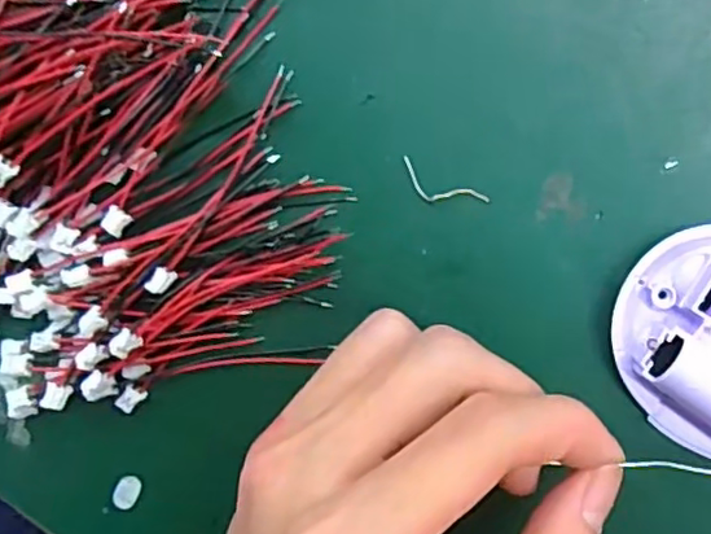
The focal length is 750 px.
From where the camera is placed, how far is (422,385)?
173 millimetres

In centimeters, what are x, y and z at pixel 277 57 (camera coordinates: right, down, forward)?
(-2.1, -5.8, 21.3)

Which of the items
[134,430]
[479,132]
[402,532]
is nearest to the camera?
[402,532]

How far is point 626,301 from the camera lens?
0.648 ft

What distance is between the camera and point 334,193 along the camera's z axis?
21.6cm

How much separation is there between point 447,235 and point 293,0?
3.07 inches

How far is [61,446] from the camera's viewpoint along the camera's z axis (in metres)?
0.237

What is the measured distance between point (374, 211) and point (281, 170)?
0.094 ft

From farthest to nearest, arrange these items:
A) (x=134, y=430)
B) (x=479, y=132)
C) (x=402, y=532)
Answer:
(x=134, y=430) → (x=479, y=132) → (x=402, y=532)

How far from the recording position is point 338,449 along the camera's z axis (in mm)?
170

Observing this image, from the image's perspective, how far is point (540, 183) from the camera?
8.10 inches

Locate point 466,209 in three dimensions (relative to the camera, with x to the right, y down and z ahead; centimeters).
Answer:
(3.2, -1.6, 20.9)

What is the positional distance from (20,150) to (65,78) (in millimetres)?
23

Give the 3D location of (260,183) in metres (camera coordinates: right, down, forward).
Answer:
(-0.026, -0.024, 0.217)

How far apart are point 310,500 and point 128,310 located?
84 millimetres

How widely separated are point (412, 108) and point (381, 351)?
7.0cm

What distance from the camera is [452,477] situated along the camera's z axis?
15.6 centimetres

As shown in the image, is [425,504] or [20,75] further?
[20,75]

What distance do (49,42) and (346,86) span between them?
7.9 cm

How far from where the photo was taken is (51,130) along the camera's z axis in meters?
0.214

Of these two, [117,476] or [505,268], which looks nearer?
[505,268]

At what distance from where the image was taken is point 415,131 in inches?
8.26
